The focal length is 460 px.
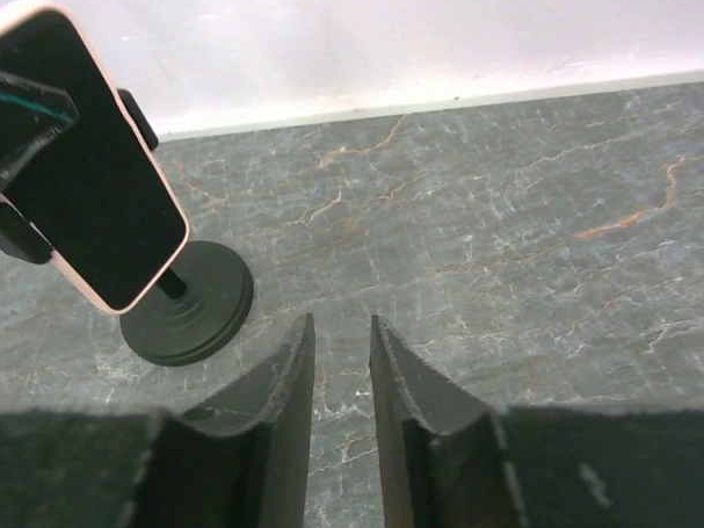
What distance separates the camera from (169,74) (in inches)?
18.97

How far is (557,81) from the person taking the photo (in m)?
0.458

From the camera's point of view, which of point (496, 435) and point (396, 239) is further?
point (396, 239)

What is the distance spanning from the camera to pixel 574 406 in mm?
284

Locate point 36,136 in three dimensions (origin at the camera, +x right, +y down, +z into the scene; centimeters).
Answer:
(-12.9, -5.2, 18.3)

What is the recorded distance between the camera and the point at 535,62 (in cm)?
44.9

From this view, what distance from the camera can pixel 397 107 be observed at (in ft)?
1.546

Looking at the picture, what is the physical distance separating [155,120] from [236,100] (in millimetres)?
104

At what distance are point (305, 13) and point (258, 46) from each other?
61 millimetres

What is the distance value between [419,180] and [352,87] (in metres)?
0.148

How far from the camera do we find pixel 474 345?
0.317 meters

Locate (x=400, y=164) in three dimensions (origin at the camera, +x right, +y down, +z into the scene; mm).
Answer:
(46, -93, 426)

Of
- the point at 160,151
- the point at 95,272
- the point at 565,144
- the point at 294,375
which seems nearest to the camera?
the point at 294,375

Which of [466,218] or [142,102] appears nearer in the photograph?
[466,218]

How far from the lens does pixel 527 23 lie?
419mm

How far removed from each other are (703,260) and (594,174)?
10.4 centimetres

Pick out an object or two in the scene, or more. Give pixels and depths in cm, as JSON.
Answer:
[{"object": "stand", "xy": [189, 302], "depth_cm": 35.8}]

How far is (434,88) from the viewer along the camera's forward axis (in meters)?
0.480
